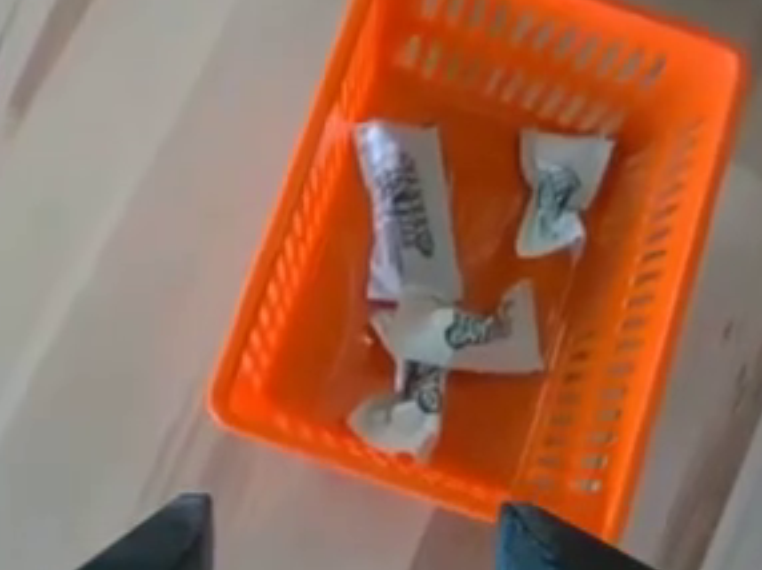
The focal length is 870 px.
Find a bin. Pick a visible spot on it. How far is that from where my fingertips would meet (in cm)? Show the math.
Where the fingertips would meet: at (368, 549), depth: about 11.0 cm
Bin: at (496, 230), depth: about 29.0 cm
Ahead = object depth - fingertip depth = 29.0 - 11.0 = 18.0 cm
Right of the fingertips: about 6.0 cm
Down from the fingertips: about -7.5 cm
Distance = sqrt(ahead^2 + right^2 + down^2) = sqrt(18.0^2 + 6.0^2 + (-7.5)^2) = 20.4 cm
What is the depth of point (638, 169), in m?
0.278
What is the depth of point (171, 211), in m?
0.284
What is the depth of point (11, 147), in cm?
28.3
